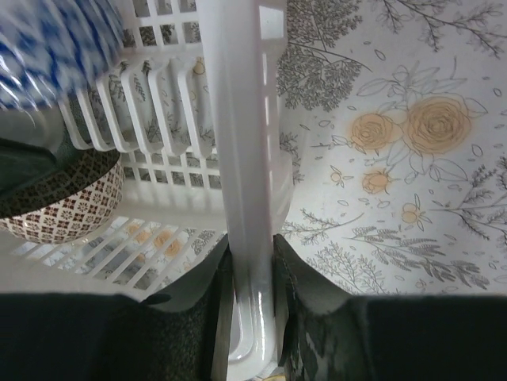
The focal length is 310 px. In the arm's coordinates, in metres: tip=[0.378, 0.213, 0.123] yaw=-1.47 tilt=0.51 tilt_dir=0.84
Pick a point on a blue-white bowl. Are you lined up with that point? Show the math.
Blue-white bowl: at (59, 44)
Where the gripper would land: (308, 150)
Error right in the picture ≈ -0.117 m
Error up in the picture ≈ 0.080 m
Picture right, in the arm's axes = (cos(yaw), sin(yaw)) = (cos(-1.47), sin(-1.47)) = (0.101, -0.995)
Picture up, in the arm's axes = (-sin(yaw), cos(yaw)) = (0.995, 0.101)
Move = error right * picture right + error up * picture up = -0.117 * (0.101, -0.995) + 0.080 * (0.995, 0.101) = (0.068, 0.124) m
Goal = tip + move = (0.378, 0.213) + (0.068, 0.124) = (0.446, 0.337) m
Distance to move = sqrt(0.068^2 + 0.124^2) = 0.141 m
Lined up (within 0.02 m)? 0.141 >= 0.02, so no
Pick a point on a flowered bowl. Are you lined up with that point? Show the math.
Flowered bowl: at (74, 202)
Where the gripper would land: (308, 150)
Error right in the picture ≈ -0.160 m
Error up in the picture ≈ -0.031 m
Picture right, in the arm's axes = (cos(yaw), sin(yaw)) = (cos(-1.47), sin(-1.47)) = (0.101, -0.995)
Picture up, in the arm's axes = (-sin(yaw), cos(yaw)) = (0.995, 0.101)
Move = error right * picture right + error up * picture up = -0.160 * (0.101, -0.995) + (-0.031) * (0.995, 0.101) = (-0.047, 0.156) m
Goal = tip + move = (0.378, 0.213) + (-0.047, 0.156) = (0.331, 0.369) m
Distance to move = sqrt((-0.047)^2 + 0.156^2) = 0.163 m
Lined up (within 0.02 m)? 0.163 >= 0.02, so no
